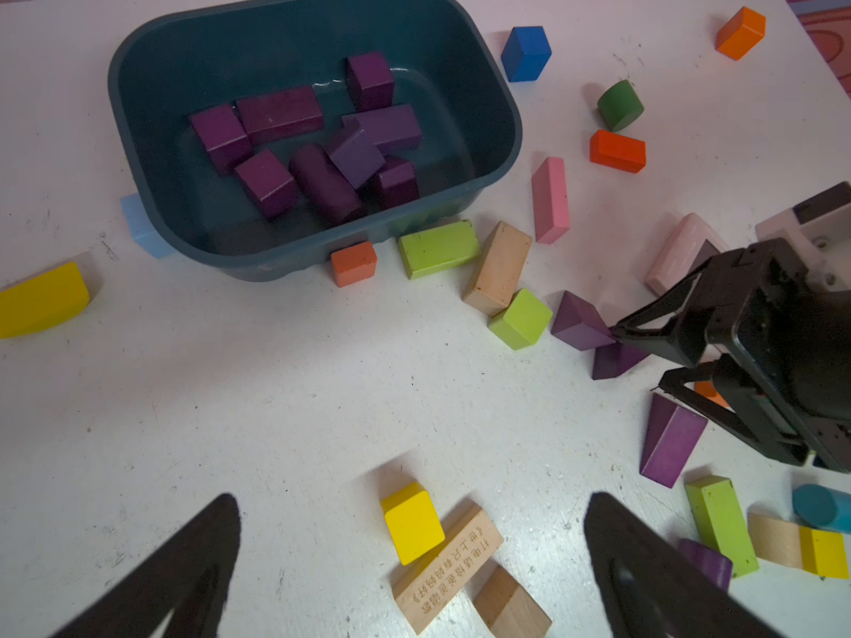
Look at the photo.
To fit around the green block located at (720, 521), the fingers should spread 3.4 cm.
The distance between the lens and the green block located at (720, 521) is 26.3 cm.
